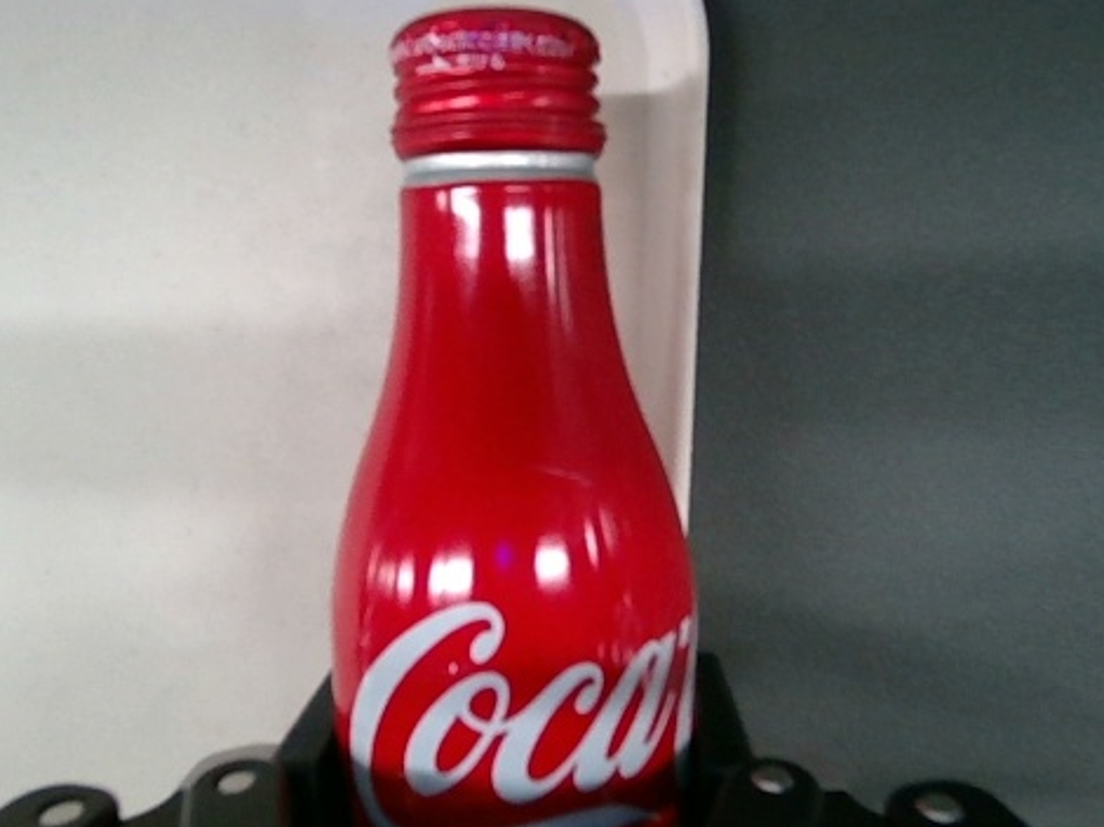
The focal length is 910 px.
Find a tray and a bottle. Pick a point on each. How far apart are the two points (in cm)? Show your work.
Tray: at (106, 167), depth ≈ 16.7 cm
Bottle: at (513, 586), depth ≈ 10.3 cm
Offset across the image ≈ 10.2 cm
Depth offset = 16.7 - 10.3 = 6.4 cm
Straight-line distance = √(offset across the image² + depth offset²) = √(10.2² + 6.4²) = 12.0 cm
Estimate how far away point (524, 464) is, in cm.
10.5
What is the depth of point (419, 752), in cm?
10.5
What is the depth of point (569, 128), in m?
0.11
